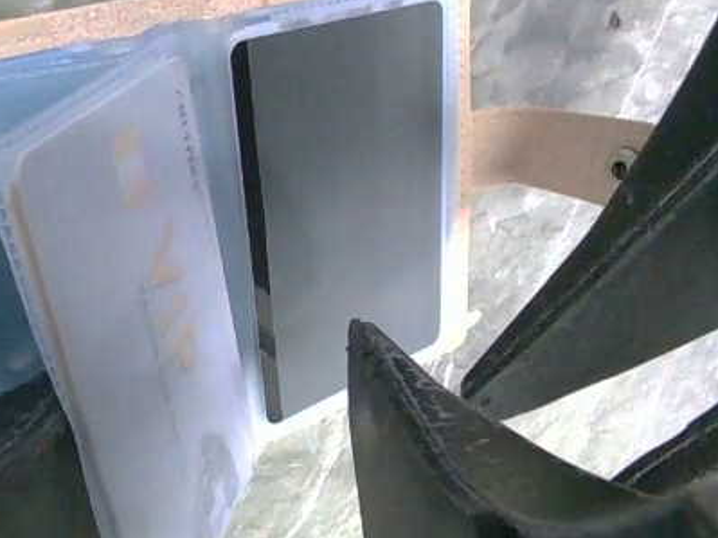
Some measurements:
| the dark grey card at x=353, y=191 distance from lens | 16.8 centimeters |
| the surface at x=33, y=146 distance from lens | 9.1 centimeters |
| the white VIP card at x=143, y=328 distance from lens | 11.7 centimeters |
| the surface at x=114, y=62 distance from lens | 12.6 centimeters |
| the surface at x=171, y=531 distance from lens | 12.8 centimeters |
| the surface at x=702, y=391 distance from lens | 38.3 centimeters |
